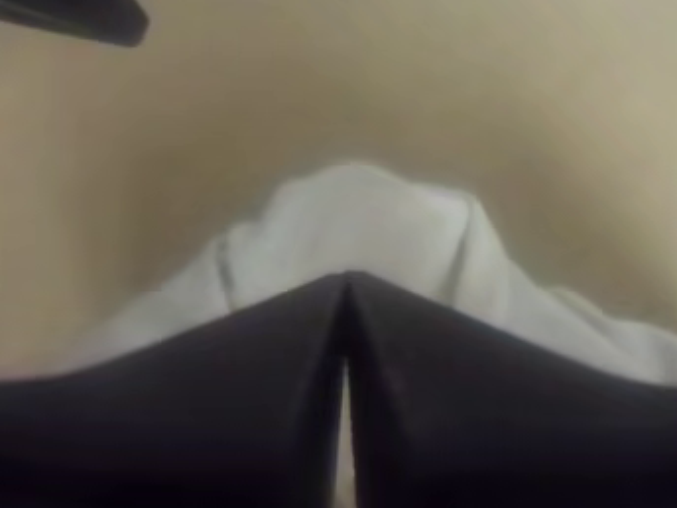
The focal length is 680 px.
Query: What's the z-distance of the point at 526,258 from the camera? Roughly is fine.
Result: 281 mm
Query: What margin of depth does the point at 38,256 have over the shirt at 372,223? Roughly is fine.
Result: 128 mm
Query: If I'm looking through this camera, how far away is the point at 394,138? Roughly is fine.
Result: 327 mm
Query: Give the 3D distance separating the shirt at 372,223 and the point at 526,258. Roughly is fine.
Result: 93 mm
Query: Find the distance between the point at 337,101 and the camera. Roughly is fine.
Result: 347 mm
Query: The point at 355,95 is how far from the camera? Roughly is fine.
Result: 346 mm
